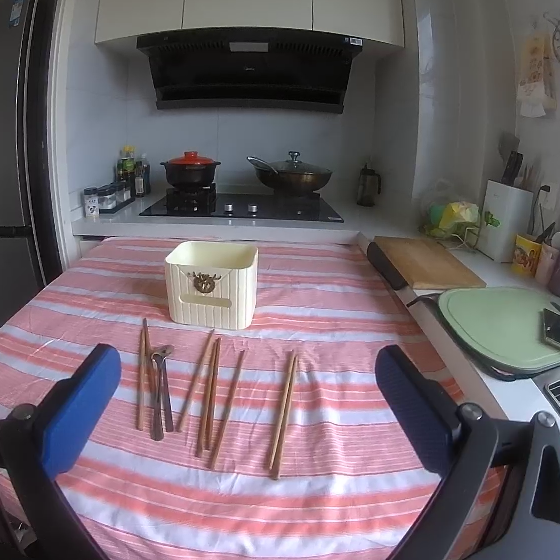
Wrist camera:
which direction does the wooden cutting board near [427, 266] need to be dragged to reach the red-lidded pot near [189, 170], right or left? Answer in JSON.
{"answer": "left"}

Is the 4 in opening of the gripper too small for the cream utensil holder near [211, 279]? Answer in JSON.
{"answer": true}

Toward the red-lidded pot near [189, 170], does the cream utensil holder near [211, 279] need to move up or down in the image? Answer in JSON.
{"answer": "up"}

